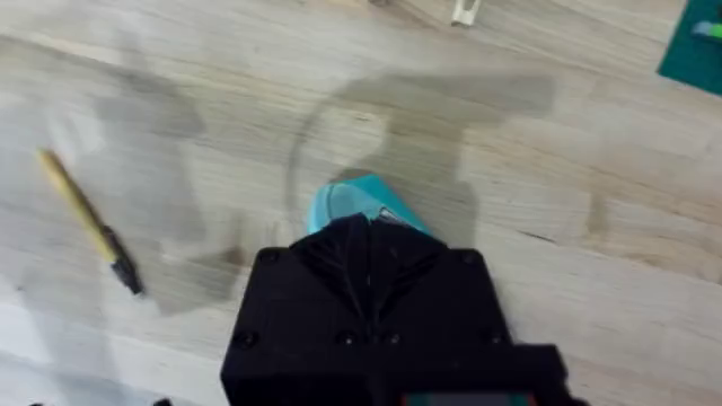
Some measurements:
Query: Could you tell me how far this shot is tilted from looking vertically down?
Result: 9°
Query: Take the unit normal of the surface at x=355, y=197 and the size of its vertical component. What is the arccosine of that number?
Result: 57°
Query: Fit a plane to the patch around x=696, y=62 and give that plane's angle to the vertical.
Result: 88°
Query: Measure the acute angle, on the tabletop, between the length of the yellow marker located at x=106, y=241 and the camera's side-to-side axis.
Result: 57°
